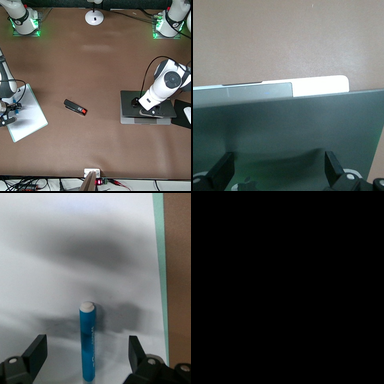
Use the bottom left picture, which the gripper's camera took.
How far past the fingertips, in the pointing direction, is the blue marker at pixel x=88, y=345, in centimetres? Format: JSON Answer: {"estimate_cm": 1.4}
